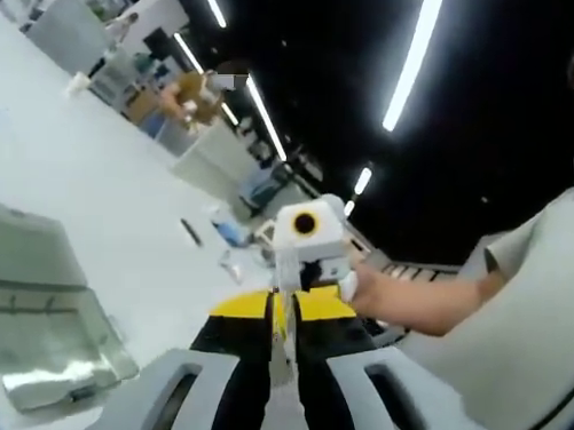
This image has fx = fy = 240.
depth of point (x=353, y=169)
No need to be exact. Its depth is about 459 cm.
How far from the camera would you say point (x=151, y=280) is? No need to be exact. Its depth is about 40 cm.
Roughly how much farther back than point (x=434, y=100) is point (x=371, y=204)? No need to be exact. Something like 287 cm.
Point (x=390, y=23) and point (x=355, y=165): how much farther off is the second one? No need to be exact. That's about 270 cm.
Find the distance between point (x=282, y=129) and the camera. No need to be exact. It's roughly 511 cm from the lens.
Next, the distance between point (x=353, y=169) and point (x=355, y=165). No need to be exact. About 20 cm.
